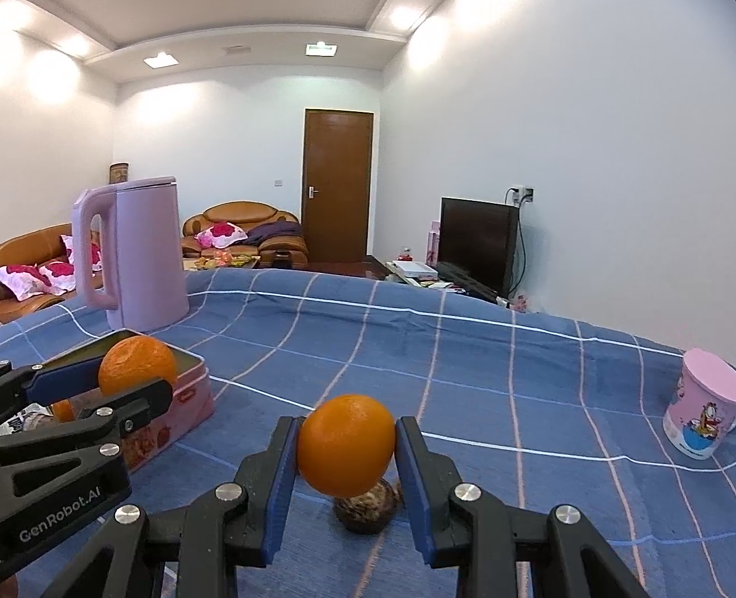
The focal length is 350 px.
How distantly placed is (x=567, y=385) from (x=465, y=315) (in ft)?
0.48

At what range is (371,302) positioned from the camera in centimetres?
42.8

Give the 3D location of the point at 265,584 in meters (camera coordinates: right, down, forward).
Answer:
(-0.050, 0.143, 0.123)

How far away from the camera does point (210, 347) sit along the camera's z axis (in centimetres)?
37.4

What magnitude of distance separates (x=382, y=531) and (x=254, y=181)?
14.334 feet

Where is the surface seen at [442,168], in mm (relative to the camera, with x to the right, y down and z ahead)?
(581, -1023, 2502)

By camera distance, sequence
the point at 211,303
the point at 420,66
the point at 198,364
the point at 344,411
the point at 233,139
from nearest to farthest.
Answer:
1. the point at 344,411
2. the point at 198,364
3. the point at 211,303
4. the point at 420,66
5. the point at 233,139

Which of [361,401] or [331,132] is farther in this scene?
[331,132]

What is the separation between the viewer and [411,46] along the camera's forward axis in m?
2.86

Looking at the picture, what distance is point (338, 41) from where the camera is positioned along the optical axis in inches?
120.88

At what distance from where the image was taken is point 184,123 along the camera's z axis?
3.53 metres

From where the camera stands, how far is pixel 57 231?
2.12 m

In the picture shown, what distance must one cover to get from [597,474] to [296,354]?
1.075 ft

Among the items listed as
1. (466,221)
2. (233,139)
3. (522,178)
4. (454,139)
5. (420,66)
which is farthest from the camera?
(233,139)

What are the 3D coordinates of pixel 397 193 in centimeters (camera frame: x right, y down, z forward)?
(32.0, -112.9, 354.5)

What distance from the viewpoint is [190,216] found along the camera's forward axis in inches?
151.68

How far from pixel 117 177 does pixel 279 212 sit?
7.647ft

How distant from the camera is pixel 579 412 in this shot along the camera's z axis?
11.53 inches

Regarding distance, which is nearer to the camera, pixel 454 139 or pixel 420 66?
pixel 454 139

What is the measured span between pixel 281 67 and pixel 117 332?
4.63 meters

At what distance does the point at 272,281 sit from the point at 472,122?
6.847 feet

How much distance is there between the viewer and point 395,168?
3.61 m

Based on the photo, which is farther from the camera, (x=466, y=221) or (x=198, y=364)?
(x=466, y=221)
